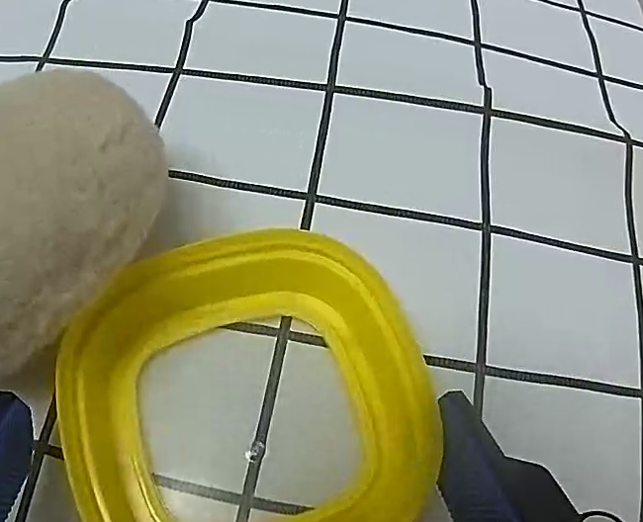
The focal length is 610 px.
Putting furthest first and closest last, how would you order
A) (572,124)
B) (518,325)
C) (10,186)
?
(572,124)
(518,325)
(10,186)

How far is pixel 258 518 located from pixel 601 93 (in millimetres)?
170

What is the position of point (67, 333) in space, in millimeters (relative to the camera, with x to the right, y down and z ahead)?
(-51, 15, 116)

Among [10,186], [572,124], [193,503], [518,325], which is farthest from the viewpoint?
[572,124]

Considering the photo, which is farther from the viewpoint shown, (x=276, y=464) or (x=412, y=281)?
(x=412, y=281)

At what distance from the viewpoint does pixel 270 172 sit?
16.1cm

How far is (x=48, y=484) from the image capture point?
0.381 feet

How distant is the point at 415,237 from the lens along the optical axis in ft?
0.505

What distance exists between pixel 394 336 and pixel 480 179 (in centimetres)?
6.2

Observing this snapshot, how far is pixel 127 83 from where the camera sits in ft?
0.572

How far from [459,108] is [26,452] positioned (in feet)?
0.487

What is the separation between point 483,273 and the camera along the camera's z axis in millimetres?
150

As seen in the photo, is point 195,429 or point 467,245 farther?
point 467,245

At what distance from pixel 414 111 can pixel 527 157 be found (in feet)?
0.118

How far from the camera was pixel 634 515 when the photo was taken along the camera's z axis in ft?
0.400

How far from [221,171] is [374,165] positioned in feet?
0.136

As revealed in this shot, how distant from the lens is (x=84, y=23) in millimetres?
187

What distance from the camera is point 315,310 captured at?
139 millimetres

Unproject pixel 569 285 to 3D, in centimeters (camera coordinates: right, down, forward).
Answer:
(6.5, 0.6, 15.1)

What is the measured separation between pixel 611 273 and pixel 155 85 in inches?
5.61

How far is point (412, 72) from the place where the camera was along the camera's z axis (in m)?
0.184

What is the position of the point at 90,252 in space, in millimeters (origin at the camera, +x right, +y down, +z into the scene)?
(-41, -1, 104)
